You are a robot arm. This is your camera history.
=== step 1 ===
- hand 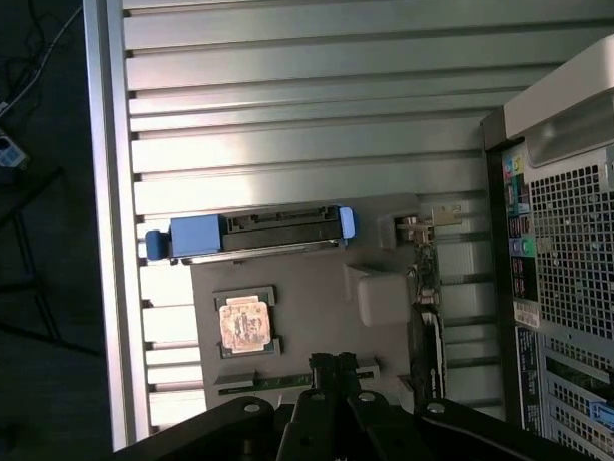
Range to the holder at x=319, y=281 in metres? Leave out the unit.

0.361

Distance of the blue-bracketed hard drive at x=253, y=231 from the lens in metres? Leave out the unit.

0.217

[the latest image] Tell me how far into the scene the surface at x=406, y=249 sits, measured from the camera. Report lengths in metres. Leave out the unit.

0.363

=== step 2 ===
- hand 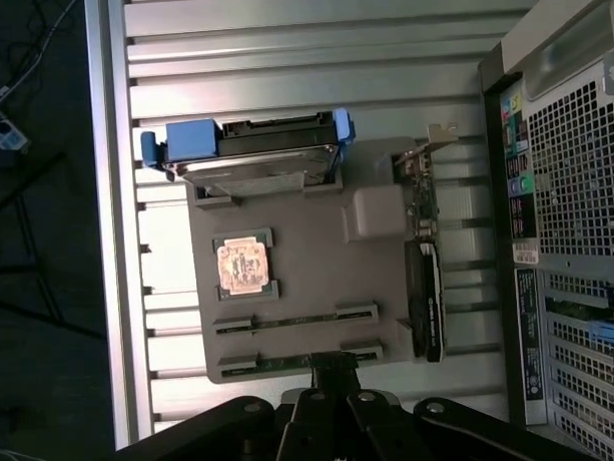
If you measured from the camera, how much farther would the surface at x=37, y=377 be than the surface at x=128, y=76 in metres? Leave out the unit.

0.820

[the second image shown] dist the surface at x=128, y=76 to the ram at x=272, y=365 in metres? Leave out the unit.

0.303

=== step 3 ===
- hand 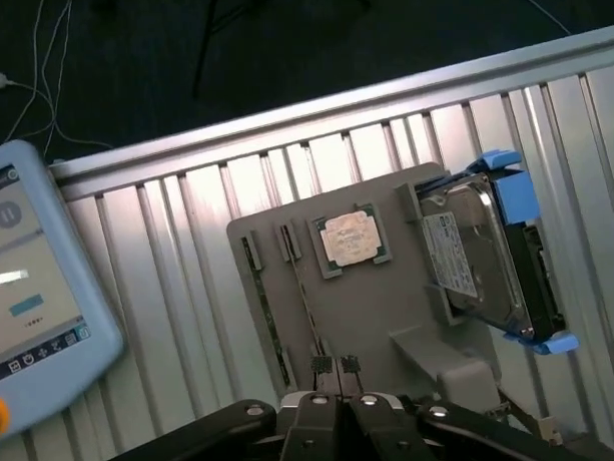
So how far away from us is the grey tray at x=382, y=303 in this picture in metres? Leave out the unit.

0.360

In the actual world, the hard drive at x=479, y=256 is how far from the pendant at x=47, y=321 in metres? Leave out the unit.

0.345

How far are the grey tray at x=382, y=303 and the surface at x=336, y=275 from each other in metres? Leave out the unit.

0.052

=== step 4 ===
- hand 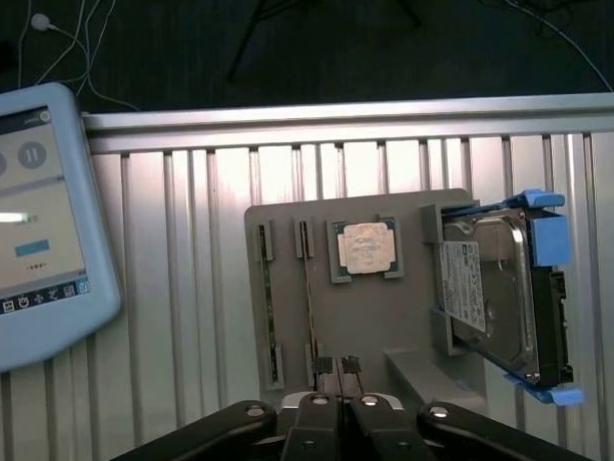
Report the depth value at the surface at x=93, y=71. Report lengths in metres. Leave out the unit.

1.219

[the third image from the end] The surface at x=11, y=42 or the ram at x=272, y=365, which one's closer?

ram at x=272, y=365

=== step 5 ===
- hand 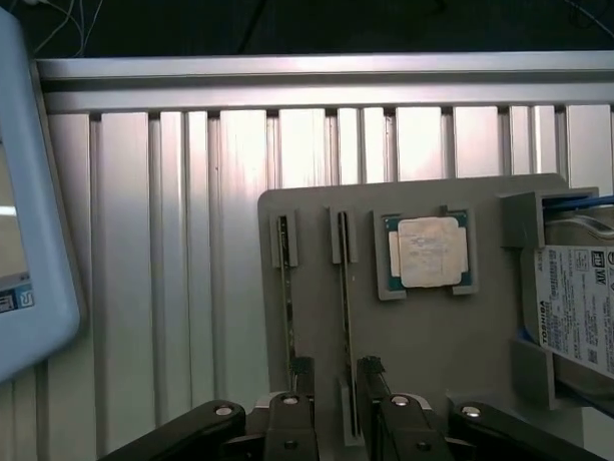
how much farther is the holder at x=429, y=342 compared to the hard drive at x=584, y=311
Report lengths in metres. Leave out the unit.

0.060

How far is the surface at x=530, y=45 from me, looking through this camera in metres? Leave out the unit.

1.129

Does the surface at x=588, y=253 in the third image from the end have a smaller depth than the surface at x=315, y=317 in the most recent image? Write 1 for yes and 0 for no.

0

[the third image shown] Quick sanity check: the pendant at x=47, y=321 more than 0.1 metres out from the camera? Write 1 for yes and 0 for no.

1

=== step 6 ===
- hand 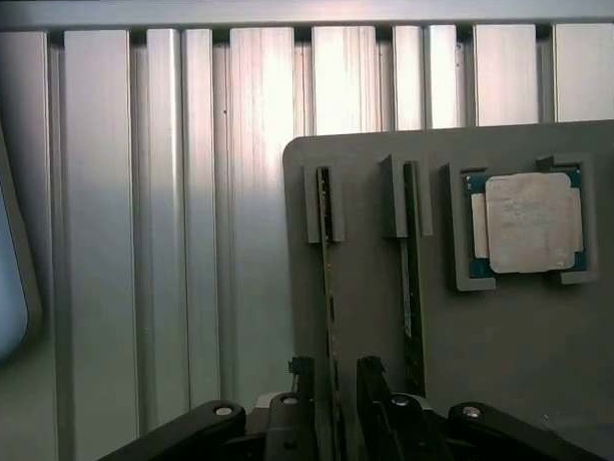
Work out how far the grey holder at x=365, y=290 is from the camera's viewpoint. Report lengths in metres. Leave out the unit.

0.182

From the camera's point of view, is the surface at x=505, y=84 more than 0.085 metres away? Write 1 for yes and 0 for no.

1

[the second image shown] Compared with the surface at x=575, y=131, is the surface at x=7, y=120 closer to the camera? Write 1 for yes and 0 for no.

0

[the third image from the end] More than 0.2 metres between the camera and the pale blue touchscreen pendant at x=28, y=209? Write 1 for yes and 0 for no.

1

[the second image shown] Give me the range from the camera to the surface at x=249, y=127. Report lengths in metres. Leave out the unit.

0.217

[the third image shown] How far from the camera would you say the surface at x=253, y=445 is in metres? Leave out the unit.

0.093

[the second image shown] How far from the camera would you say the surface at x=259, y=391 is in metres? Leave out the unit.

0.365

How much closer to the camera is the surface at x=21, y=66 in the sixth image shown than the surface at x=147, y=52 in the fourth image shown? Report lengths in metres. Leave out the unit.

1.026

